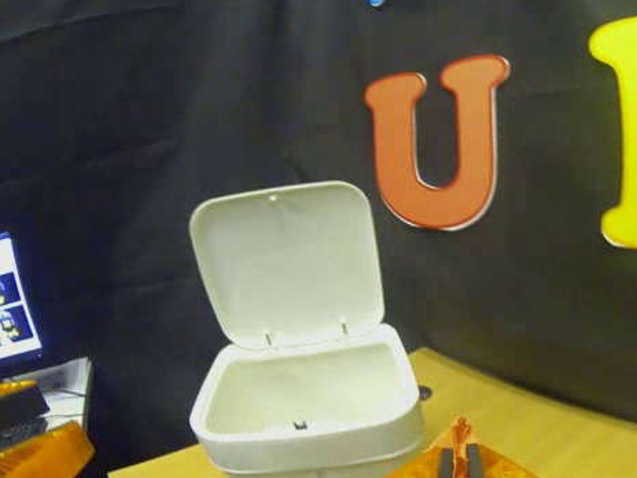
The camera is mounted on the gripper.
The Euclidean distance from the lid near <288, 265> to pixel <295, 127> measures 717 mm.
The depth at pixel <223, 442> is 311 mm.
For pixel <205, 433> versus the lid near <288, 265>, the deeper object is the lid near <288, 265>.
Pixel <186, 400> lies at a distance from pixel <474, 213> of about 1040 mm.
The distance from pixel <290, 100> to pixel <223, 442> is 989 mm.
The z-distance from the camera to pixel <290, 100> is 1112 mm.
